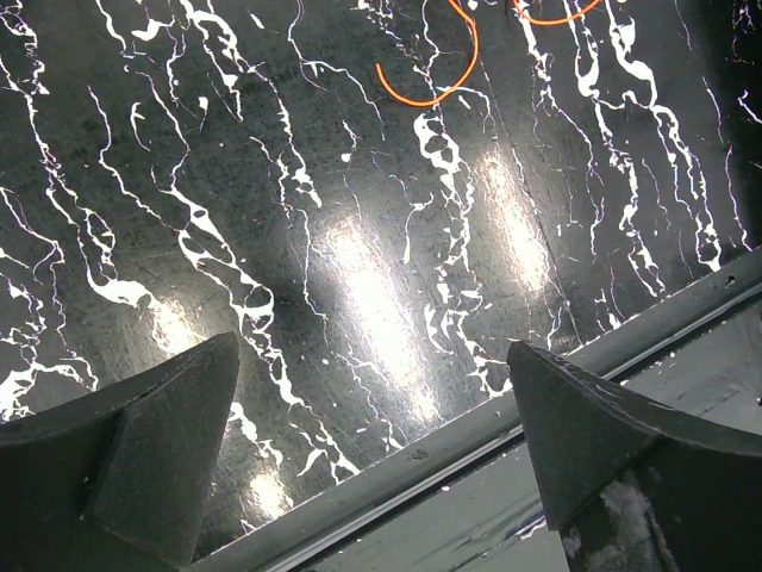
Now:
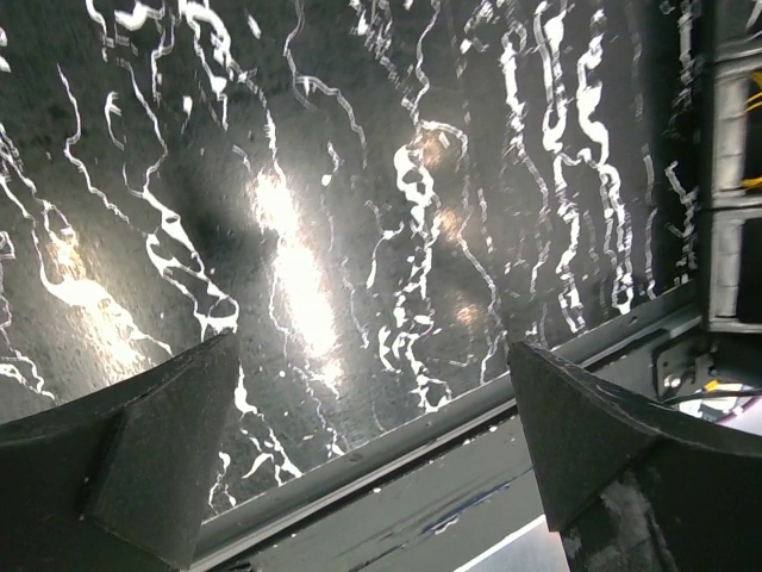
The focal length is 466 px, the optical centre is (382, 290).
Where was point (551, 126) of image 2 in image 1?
[583, 73]
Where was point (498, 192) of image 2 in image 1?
[534, 149]
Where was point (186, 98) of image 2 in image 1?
[201, 97]
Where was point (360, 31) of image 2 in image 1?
[360, 8]
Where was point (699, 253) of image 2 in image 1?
out of view
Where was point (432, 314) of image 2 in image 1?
[480, 287]
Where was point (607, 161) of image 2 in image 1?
[657, 101]
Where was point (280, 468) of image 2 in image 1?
[336, 465]
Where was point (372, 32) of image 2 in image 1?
[372, 9]
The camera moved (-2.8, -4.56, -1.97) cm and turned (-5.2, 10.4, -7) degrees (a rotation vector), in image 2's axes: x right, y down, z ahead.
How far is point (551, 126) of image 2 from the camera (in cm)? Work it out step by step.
Same point in image 1: (583, 73)
Lens distortion: small
Without the rotation = (583, 73) rotated by (5.2, -10.4, 7) degrees = (522, 56)
Shift in y = 56 - 126 = -70 px
Pixels from centre = 56 - 290 = -234 px
Depth = (focal length × move down - pixels from centre × move ahead) / shift = (466 × (-4.56) - (-234) × (-1.97)) / (-70) = (-2124.96 - 460.98) / (-70) = -2585.94 / (-70) = 36.9 cm
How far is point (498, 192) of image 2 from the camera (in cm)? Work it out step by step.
Same point in image 1: (534, 149)
Lens distortion: small
Without the rotation = (534, 149) rotated by (5.2, -10.4, 7) degrees = (466, 123)
Shift in y = 123 - 192 = -69 px
Pixels from centre = 123 - 290 = -167 px
Depth = (focal length × move down - pixels from centre × move ahead) / shift = (466 × (-4.56) - (-167) × (-1.97)) / (-69) = (-2124.96 - 328.99) / (-69) = -2453.95 / (-69) = 35.6 cm
